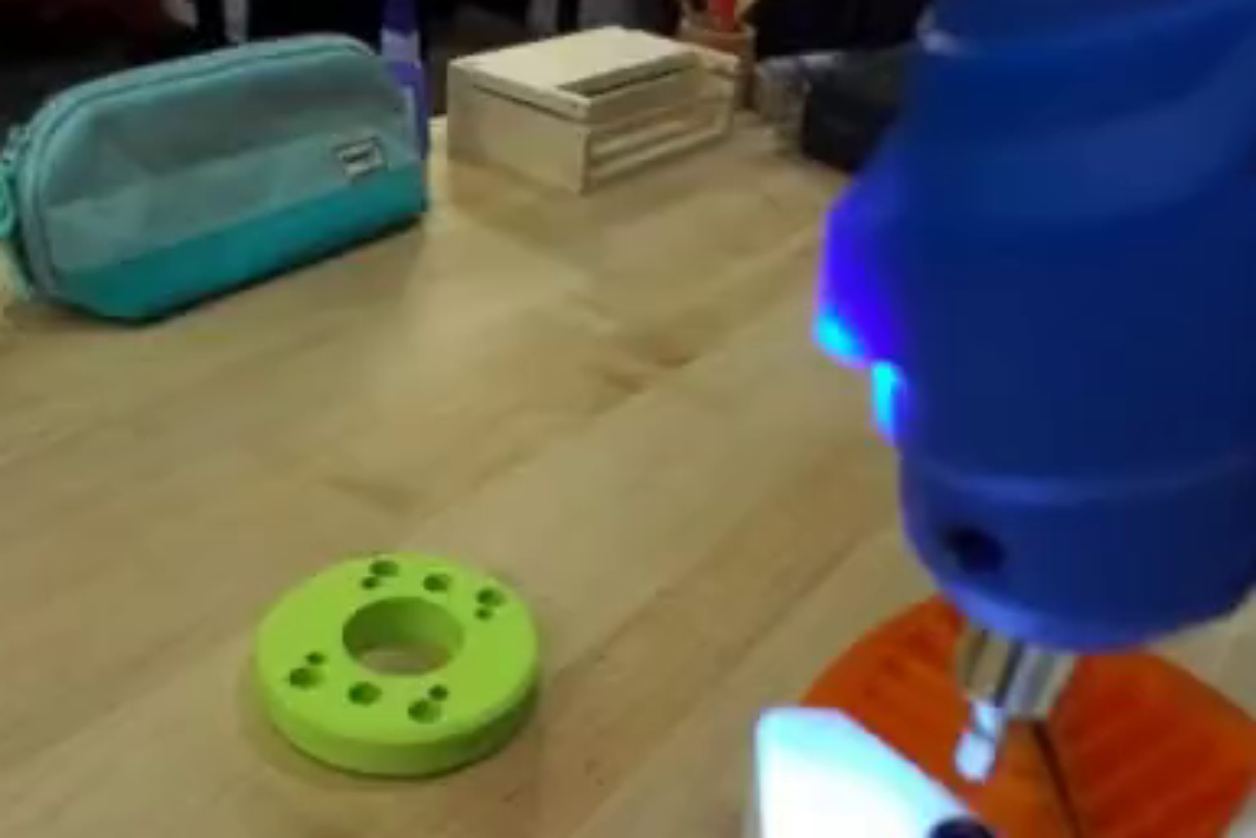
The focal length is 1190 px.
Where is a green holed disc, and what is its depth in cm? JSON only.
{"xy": [393, 650], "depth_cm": 40.0}
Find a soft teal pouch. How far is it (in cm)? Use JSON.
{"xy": [210, 167], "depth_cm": 57.0}
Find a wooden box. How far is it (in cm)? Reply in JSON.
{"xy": [588, 105], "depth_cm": 72.9}
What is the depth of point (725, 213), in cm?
77.0
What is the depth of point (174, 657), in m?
0.389
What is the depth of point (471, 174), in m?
0.756
